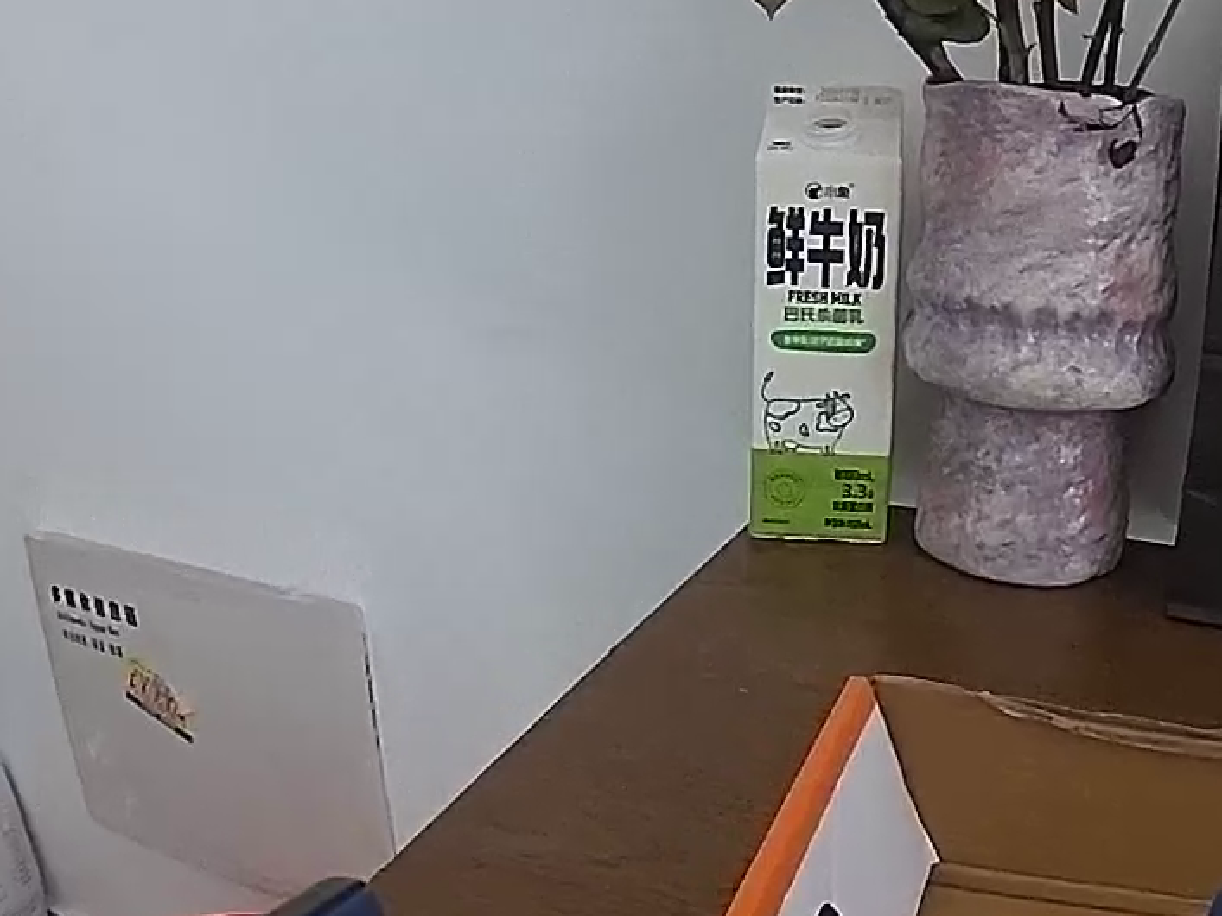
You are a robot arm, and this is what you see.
Okay, and how long is the milk carton located at x=832, y=144 (cm)? Tell me briefly.
Answer:
Probably 23.8 centimetres.
the milk carton located at x=832, y=144 how wide
I need it in cm. Tell me briefly.
Answer:
Somewhere near 7.0 centimetres.
